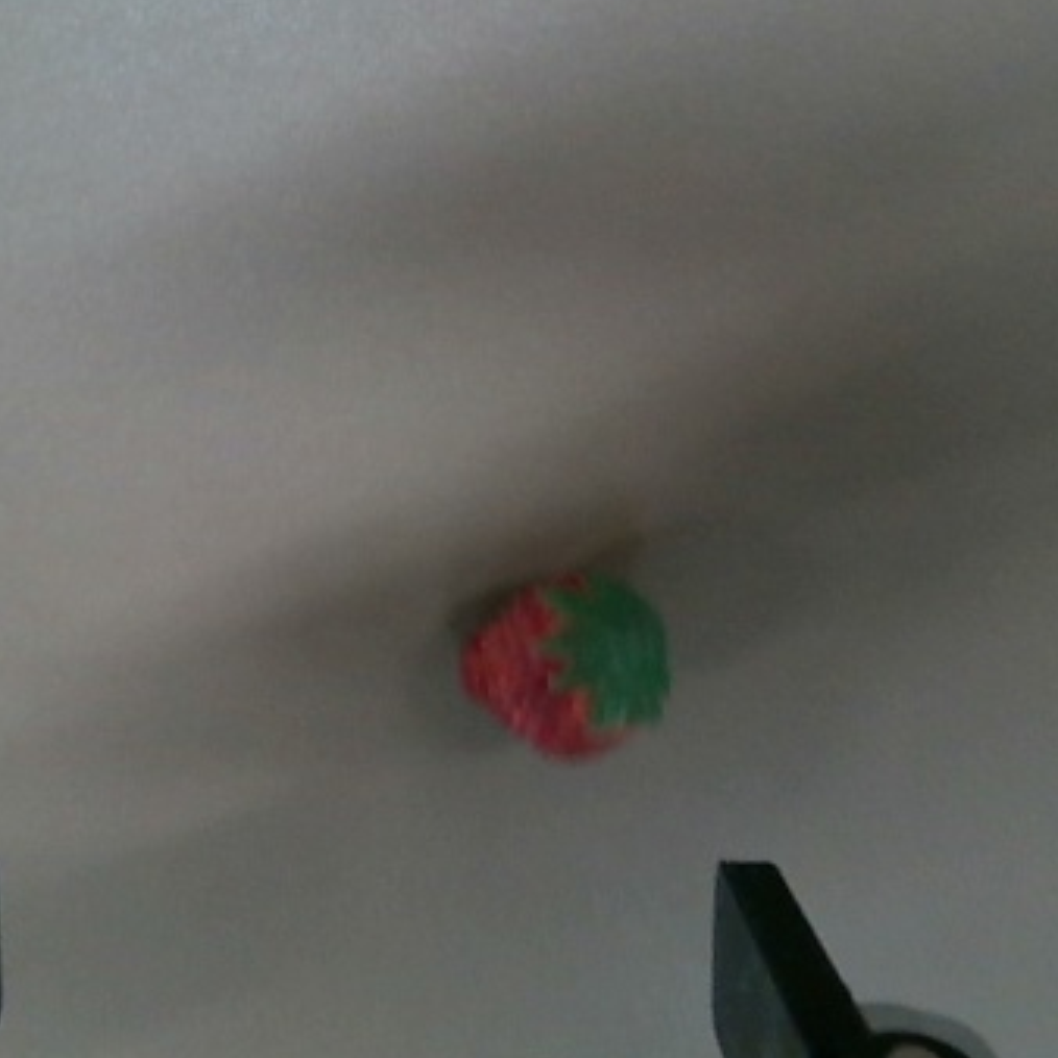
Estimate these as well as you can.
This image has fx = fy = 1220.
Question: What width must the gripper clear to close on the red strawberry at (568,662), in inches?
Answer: 1.2in or so.

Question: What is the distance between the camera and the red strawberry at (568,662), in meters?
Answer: The red strawberry at (568,662) sits about 0.201m away.

